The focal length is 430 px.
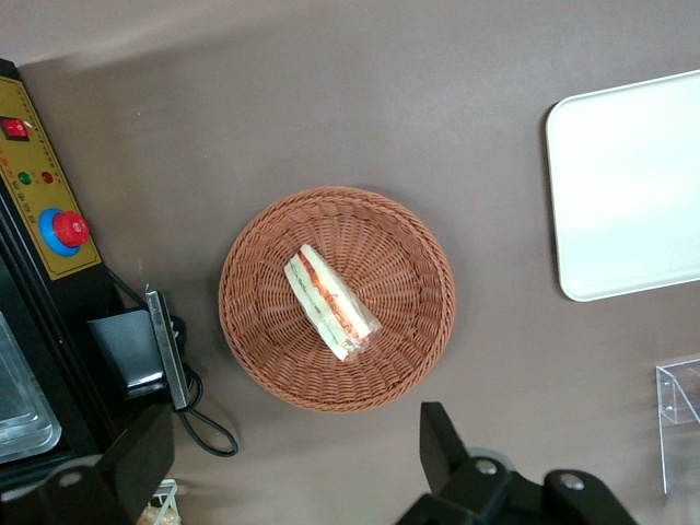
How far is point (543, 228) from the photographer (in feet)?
1.830

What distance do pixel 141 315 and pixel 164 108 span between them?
259 mm

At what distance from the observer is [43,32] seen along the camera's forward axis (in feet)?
1.653

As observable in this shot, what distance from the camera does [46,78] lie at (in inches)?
20.27

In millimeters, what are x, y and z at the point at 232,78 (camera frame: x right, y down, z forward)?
(-147, -232, 516)

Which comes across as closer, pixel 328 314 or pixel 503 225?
pixel 328 314

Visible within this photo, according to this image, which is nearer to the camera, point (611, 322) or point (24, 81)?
point (24, 81)

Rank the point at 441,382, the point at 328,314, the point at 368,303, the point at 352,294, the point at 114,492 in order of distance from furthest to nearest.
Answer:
the point at 441,382
the point at 368,303
the point at 352,294
the point at 328,314
the point at 114,492

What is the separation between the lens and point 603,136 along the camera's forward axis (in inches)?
20.82

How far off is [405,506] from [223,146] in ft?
1.956

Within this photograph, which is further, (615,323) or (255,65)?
(615,323)

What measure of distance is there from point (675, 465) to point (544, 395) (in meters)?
0.242

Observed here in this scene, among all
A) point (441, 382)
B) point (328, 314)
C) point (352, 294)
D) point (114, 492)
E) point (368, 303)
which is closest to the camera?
point (114, 492)

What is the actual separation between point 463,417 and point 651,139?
44.7cm

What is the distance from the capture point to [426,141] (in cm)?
53.2

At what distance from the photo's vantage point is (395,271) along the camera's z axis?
0.562 m

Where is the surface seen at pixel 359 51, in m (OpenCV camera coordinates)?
(0.007, -0.261, 0.509)

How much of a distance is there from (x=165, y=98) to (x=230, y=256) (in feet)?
0.695

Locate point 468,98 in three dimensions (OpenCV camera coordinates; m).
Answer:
(0.142, -0.209, 0.521)

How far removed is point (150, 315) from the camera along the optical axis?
0.498m

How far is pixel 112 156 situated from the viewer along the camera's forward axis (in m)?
0.536

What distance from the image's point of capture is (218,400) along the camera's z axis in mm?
618

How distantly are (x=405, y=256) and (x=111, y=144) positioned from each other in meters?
0.401
